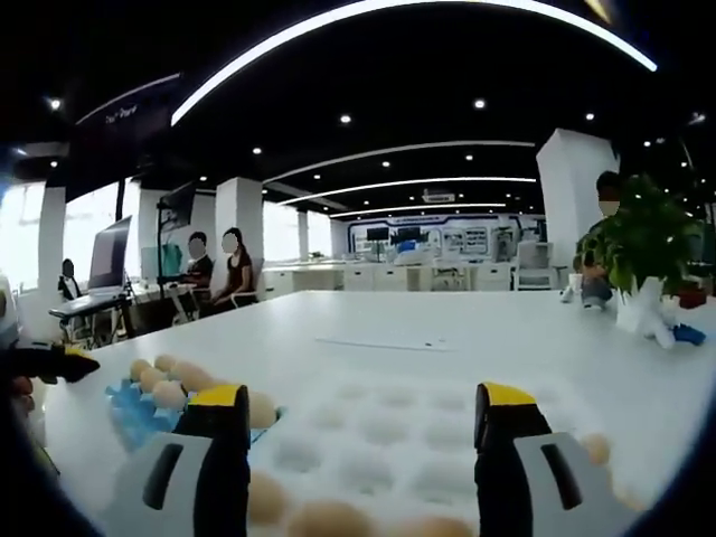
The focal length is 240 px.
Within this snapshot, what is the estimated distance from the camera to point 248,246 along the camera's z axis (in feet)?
14.720

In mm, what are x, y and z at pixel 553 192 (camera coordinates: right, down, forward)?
(2956, -1315, 2589)

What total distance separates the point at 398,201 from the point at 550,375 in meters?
5.979

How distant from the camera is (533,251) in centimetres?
219.6

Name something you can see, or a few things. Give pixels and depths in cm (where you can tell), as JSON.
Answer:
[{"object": "white pot", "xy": [640, 304]}, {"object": "white egg tray", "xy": [380, 431], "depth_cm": 17.0}, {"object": "blue tray", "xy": [128, 408]}]

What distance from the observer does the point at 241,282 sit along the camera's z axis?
2.182 m

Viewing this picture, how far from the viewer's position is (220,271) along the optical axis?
248.9cm

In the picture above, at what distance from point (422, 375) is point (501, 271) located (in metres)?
2.516

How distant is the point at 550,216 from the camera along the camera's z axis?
2.838 meters

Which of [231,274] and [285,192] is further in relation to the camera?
[285,192]

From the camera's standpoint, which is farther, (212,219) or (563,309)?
(212,219)

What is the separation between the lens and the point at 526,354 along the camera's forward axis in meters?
0.323

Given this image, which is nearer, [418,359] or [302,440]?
[302,440]

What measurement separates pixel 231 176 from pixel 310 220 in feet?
8.142

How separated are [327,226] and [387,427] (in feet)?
20.559

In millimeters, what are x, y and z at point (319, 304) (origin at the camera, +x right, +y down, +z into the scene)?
(-158, 100, 862)

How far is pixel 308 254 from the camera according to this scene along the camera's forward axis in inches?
235.73

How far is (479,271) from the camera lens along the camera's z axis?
248.5 cm
